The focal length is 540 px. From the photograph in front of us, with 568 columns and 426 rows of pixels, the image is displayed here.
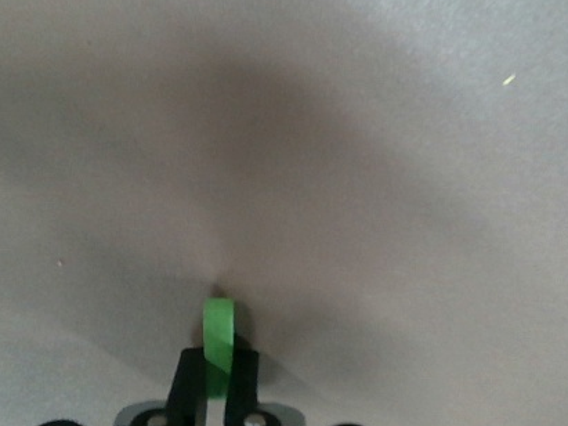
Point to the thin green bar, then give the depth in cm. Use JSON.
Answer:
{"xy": [216, 332], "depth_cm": 15.0}

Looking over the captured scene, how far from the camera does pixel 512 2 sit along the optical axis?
0.125m

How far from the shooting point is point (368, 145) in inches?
5.41

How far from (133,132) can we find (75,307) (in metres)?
0.057

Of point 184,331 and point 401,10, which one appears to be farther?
point 184,331

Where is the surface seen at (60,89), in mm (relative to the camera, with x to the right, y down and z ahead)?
(-57, -32, 132)

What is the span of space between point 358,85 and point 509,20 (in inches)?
1.49

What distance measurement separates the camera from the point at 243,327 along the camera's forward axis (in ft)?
0.514

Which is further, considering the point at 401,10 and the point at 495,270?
the point at 495,270

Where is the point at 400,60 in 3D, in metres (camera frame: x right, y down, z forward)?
(0.028, -0.037, 0.130)

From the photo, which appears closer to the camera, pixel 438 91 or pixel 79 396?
pixel 438 91

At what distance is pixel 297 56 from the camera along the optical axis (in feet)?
0.425

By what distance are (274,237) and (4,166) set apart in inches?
2.96

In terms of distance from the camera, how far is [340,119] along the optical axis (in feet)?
0.443

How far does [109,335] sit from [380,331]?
0.261ft

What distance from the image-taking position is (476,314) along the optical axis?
155 mm

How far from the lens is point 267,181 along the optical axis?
14.1cm

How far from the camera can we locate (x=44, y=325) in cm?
15.7
